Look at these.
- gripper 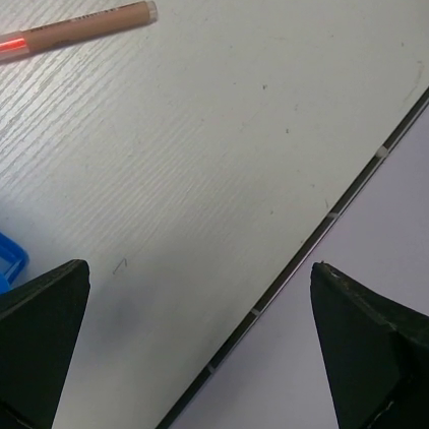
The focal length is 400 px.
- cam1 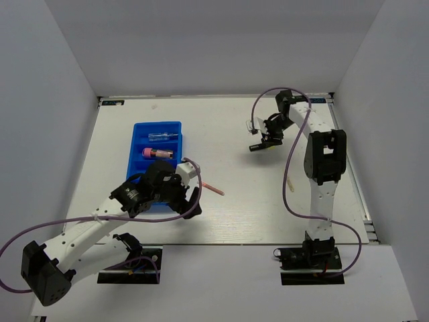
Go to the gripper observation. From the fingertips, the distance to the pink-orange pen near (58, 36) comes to 178 millimeters.
